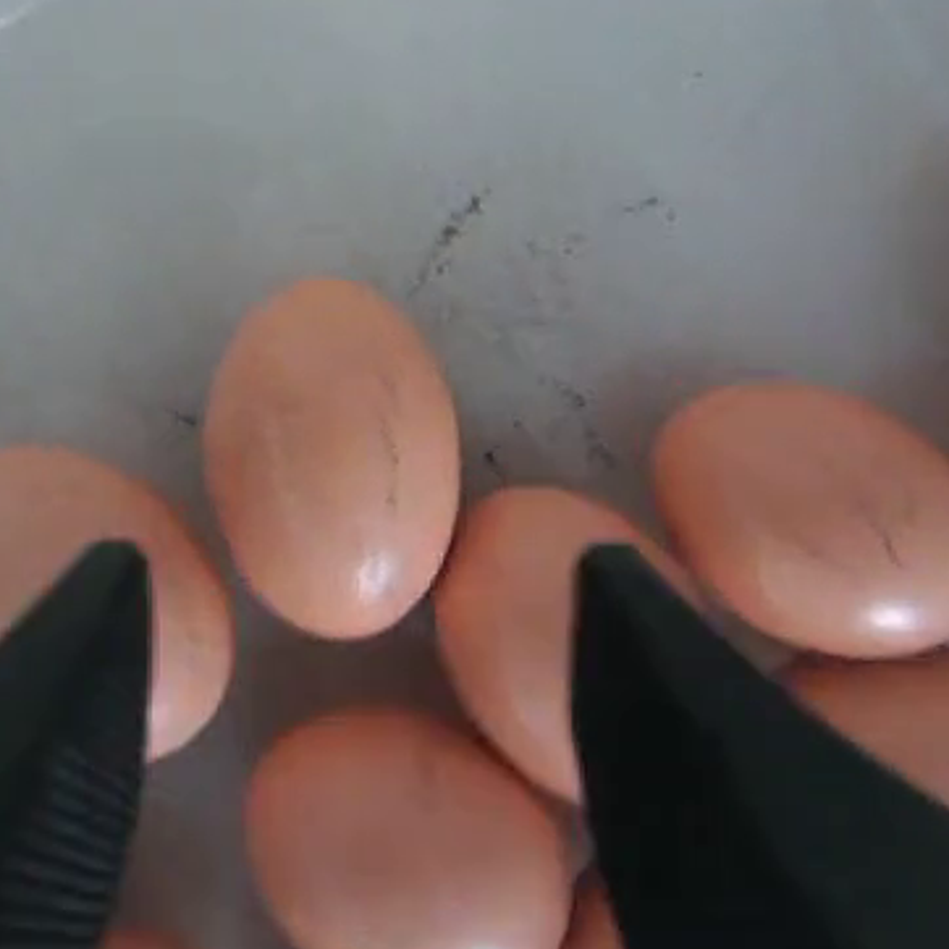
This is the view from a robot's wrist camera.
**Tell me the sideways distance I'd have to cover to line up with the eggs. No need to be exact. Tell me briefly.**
6 mm to the left, approximately.

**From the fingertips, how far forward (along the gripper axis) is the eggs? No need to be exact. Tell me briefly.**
73 mm in the pointing direction.

